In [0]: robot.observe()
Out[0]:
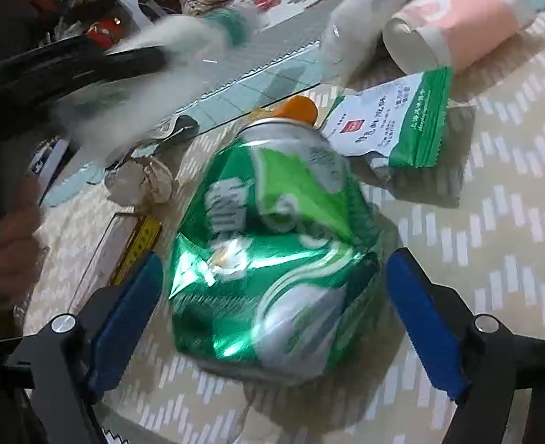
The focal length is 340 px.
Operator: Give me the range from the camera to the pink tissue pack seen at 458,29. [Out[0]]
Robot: 14.8 cm
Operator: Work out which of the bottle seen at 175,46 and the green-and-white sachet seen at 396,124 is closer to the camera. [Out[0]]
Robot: The green-and-white sachet
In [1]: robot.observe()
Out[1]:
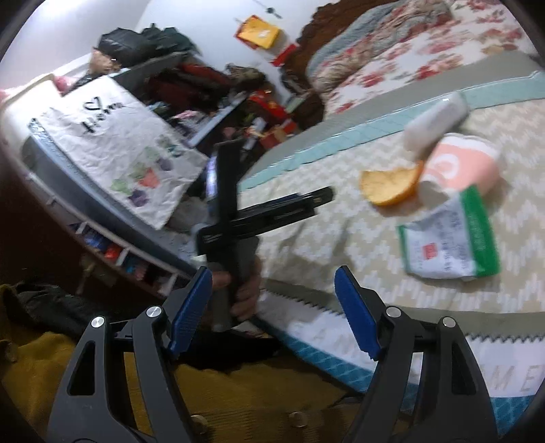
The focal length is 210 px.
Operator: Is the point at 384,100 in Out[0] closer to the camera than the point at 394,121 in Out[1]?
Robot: Yes
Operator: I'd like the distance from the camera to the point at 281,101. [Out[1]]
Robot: 222.4 cm
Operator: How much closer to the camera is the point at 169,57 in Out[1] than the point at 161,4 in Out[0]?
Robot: 39.0 cm
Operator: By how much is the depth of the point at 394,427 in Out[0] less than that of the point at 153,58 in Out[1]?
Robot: 122.8 cm
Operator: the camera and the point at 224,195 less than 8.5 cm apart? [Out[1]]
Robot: No
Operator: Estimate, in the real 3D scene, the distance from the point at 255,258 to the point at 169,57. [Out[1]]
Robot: 240.3 cm
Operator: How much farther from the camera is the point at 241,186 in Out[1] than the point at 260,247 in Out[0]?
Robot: 69.6 cm
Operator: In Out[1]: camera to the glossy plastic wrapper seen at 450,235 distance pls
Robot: 12.1 cm
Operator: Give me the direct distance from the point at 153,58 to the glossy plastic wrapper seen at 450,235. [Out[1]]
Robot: 237.6 cm
